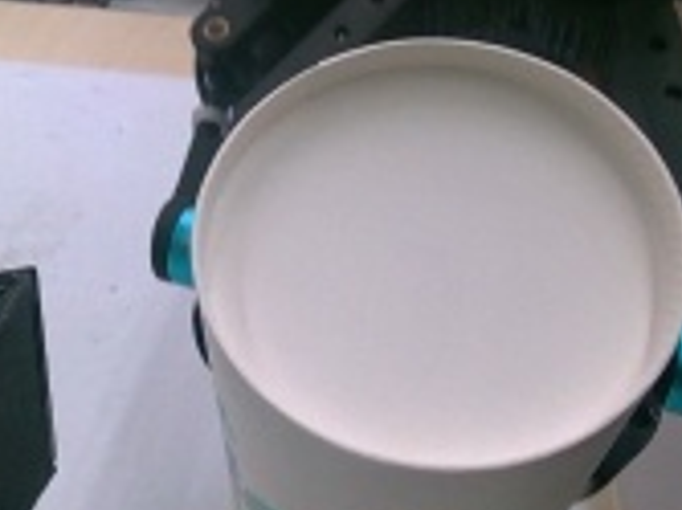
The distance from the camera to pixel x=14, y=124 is 16.6 inches.
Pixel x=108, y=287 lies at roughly 13.2 inches from the camera.
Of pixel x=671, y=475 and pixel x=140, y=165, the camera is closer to pixel x=140, y=165.
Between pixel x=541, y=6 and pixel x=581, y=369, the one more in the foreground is pixel x=581, y=369.
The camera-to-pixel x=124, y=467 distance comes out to 10.6 inches.
